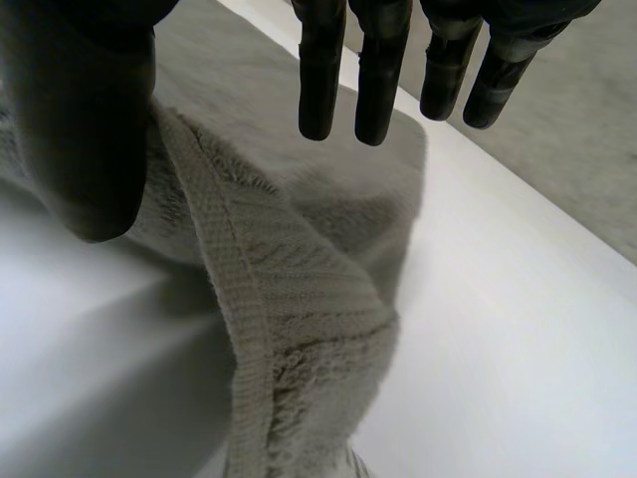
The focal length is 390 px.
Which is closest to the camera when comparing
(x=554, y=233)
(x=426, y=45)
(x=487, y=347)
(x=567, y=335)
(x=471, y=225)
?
(x=487, y=347)

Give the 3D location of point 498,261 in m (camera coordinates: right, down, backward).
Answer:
(0.162, 0.023, -0.346)

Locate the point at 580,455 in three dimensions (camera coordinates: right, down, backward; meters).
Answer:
(0.154, 0.127, -0.225)

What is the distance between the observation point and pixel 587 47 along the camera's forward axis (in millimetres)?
503

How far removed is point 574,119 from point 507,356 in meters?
0.429

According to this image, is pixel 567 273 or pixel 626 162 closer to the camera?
pixel 567 273

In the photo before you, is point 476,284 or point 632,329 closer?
point 476,284

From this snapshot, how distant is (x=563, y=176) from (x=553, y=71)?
14.7 cm

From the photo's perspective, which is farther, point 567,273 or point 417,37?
point 417,37

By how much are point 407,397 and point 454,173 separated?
321 mm

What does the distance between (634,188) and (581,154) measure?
0.256 feet

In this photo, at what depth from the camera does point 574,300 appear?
36.3 centimetres

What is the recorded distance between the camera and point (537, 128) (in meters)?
0.561

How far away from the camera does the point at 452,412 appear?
0.207 m

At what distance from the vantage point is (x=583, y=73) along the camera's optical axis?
514 mm

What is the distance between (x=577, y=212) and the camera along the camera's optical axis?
0.565m

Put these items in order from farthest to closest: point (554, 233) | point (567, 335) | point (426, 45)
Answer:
1. point (426, 45)
2. point (554, 233)
3. point (567, 335)

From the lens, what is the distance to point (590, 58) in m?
0.505

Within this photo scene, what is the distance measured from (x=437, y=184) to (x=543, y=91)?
280mm

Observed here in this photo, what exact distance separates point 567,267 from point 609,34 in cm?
31.2

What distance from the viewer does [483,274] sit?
0.319 meters

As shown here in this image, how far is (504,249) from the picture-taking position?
0.371m

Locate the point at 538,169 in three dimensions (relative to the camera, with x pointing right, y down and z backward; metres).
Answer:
(0.331, -0.098, -0.576)
